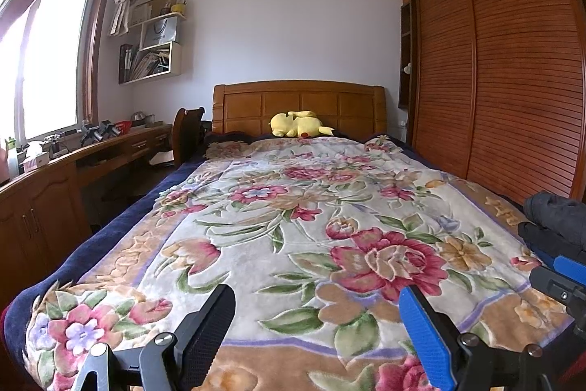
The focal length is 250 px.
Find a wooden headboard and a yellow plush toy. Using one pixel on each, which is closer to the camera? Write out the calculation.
Wooden headboard: at (353, 108), depth ≈ 191.3 cm
Yellow plush toy: at (294, 123), depth ≈ 173.2 cm
Compare the depths: 173.2 < 191.3
Closer to the camera: yellow plush toy
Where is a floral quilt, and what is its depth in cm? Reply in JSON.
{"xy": [317, 232], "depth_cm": 63.3}
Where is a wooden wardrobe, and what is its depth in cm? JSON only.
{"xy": [509, 83], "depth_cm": 72.0}
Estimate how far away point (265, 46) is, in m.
1.657
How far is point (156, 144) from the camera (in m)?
1.585
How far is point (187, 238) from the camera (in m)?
0.576
